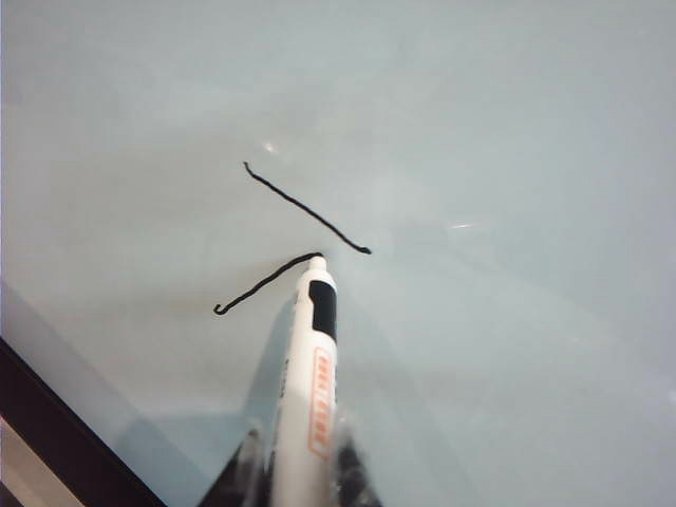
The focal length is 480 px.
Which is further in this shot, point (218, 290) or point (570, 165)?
point (218, 290)

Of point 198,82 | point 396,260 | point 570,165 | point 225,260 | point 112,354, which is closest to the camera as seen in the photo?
point 570,165

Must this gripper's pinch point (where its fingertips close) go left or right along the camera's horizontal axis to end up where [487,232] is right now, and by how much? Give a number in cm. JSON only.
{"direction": "right", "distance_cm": 5.6}

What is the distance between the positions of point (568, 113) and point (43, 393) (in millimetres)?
433

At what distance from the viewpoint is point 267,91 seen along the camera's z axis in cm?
18.3

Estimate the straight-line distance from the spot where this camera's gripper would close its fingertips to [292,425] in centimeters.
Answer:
0.5

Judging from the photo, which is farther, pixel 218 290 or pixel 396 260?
pixel 218 290

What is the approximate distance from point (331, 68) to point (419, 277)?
0.080 metres

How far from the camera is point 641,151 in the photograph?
12.8 centimetres

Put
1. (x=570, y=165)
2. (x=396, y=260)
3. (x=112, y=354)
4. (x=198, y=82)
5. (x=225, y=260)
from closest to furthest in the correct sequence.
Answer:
(x=570, y=165), (x=396, y=260), (x=198, y=82), (x=225, y=260), (x=112, y=354)

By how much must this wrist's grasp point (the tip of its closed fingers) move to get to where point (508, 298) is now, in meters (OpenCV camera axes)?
(0.064, -0.022, 0.065)

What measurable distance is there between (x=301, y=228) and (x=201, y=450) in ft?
0.600

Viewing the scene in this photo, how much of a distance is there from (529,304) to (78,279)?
0.271 meters

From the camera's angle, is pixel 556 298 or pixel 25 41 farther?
pixel 25 41

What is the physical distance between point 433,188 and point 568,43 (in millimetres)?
56

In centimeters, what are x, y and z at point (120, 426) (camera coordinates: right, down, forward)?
(-16.0, 12.5, 34.6)

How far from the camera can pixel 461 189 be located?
0.515 ft

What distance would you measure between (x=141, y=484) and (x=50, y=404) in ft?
0.337

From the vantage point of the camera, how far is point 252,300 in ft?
0.744

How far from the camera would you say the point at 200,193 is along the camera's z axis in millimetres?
220

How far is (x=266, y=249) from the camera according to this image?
0.211 metres

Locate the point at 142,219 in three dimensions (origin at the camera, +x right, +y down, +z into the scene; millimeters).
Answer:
(-104, -17, 249)

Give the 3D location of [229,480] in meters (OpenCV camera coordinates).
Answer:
(-0.019, 0.038, 0.081)

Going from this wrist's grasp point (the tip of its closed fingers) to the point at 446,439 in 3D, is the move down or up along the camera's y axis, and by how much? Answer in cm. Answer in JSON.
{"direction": "down", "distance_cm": 3.9}

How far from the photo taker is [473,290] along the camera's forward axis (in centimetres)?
16.6

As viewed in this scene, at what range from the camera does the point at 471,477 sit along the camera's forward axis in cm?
19.5

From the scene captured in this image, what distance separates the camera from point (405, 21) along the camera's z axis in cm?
14.9
